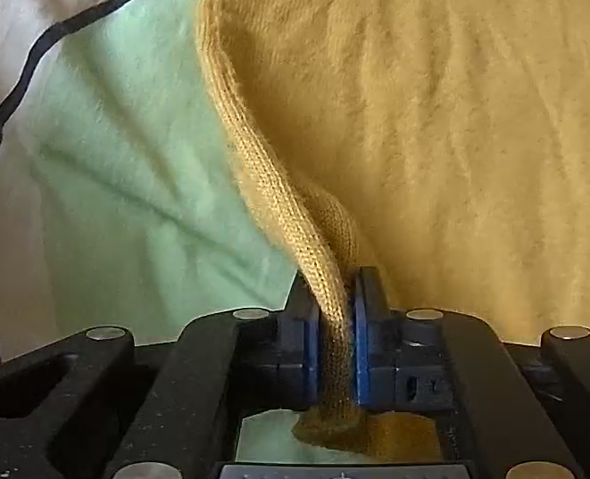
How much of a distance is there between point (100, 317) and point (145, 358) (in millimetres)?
62

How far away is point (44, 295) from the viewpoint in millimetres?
147

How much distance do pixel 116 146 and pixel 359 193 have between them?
77 mm

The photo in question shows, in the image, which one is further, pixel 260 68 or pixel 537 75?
pixel 537 75

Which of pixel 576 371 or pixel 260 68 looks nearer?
pixel 576 371

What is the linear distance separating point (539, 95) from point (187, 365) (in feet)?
0.757

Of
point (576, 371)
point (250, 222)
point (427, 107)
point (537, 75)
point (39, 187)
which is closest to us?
point (576, 371)

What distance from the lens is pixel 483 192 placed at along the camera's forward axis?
0.763 feet

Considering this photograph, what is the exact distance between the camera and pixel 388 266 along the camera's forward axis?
20.1cm

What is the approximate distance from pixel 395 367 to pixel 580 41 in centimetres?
26.8

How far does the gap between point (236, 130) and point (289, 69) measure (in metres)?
0.049

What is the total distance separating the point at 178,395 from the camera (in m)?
0.082

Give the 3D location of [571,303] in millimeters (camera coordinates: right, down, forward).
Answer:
(103, 27, 236)

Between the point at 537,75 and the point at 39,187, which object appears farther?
the point at 537,75

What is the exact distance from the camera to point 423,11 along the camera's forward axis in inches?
9.79

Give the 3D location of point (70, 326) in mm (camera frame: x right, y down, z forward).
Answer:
(-52, 21, 148)

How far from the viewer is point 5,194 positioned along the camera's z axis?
0.148 meters

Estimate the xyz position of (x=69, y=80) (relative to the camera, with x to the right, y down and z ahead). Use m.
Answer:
(-0.059, -0.039, 0.162)

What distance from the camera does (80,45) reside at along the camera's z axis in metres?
0.168

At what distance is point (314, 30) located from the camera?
0.214 m

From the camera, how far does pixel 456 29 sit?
256mm

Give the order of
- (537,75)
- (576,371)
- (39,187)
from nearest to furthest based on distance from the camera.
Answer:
(576,371) → (39,187) → (537,75)

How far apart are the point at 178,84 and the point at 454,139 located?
105 mm
